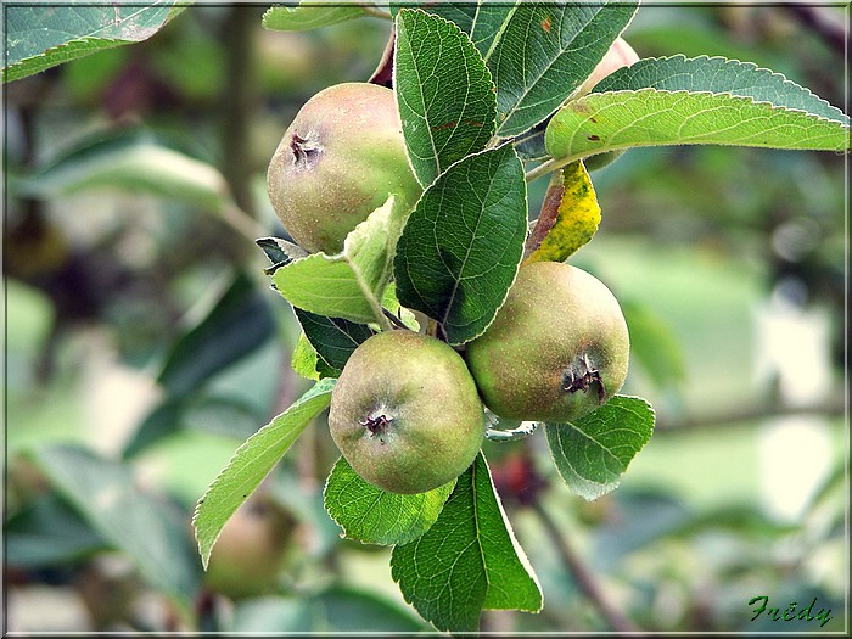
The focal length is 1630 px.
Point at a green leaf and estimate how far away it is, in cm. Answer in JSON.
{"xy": [696, 110], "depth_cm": 44.2}
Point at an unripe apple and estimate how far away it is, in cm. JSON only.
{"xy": [340, 164], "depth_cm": 44.2}
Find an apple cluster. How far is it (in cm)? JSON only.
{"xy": [421, 371], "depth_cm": 43.2}
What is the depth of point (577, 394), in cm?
44.9
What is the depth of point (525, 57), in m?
0.480
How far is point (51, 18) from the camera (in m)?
0.476
